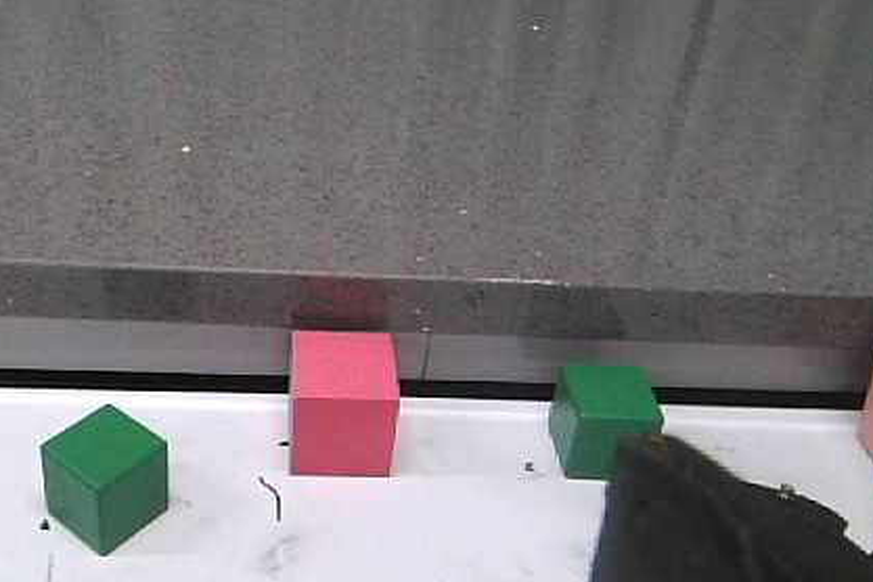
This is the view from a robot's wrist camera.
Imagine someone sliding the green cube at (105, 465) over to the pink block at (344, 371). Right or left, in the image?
right
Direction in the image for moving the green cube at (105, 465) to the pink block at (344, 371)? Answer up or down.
up
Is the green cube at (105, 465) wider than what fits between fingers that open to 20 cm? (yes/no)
No
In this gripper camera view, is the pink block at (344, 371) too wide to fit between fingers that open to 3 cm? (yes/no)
Yes
